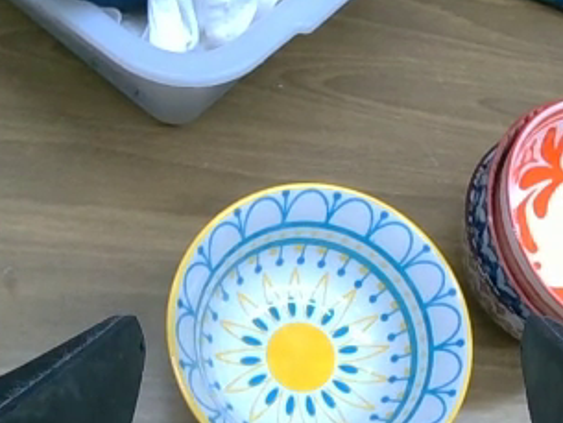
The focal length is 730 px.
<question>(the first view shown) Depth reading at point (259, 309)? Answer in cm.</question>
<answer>31.9 centimeters</answer>
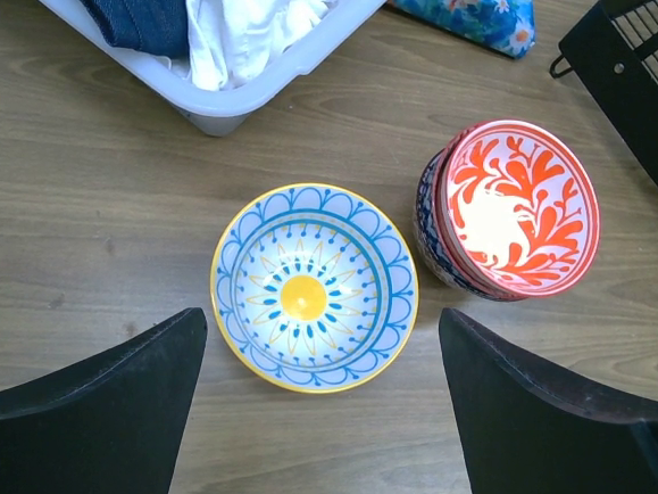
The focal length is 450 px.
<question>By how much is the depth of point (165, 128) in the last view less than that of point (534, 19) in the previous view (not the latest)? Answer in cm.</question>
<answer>13.1 centimeters</answer>
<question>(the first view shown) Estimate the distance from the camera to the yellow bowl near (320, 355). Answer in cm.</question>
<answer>31.7 centimeters</answer>
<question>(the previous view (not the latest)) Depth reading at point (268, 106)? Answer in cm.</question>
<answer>39.9 centimeters</answer>
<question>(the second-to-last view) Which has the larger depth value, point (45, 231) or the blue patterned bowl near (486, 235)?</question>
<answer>Point (45, 231)</answer>
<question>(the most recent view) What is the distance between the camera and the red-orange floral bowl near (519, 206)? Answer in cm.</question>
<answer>32.0 centimeters</answer>
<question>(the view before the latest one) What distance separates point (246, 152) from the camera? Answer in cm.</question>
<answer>38.4 centimeters</answer>
